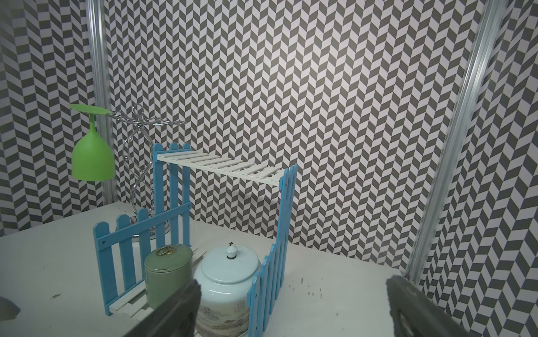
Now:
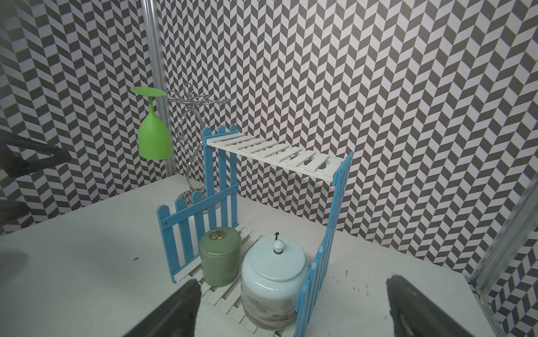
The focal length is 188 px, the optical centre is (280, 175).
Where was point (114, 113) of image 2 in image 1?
[39, 133]
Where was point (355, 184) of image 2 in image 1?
[306, 198]
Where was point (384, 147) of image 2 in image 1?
[327, 163]
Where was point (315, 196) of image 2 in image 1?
[271, 213]
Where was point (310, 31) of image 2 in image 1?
[259, 66]
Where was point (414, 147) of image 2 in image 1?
[349, 162]
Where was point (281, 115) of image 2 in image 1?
[236, 137]
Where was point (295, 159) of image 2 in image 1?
[246, 170]
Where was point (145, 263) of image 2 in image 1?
[68, 301]
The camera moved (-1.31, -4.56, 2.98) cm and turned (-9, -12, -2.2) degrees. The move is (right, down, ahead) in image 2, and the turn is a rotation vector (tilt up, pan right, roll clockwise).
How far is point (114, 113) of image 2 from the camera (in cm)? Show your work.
Match in image 1: (39, 133)
Lens distortion: small
Corrected for the turn = (39, 133) rotated by (9, 12, 2.2) degrees = (116, 105)
Shift in y = 105 - 113 = -8 px, too small to triangulate
Estimated depth ≈ 68.0 cm
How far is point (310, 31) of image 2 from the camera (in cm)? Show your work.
Match in image 1: (259, 66)
Lens distortion: small, but non-square pixels can throw off triangulation
Estimated depth ≈ 48.6 cm
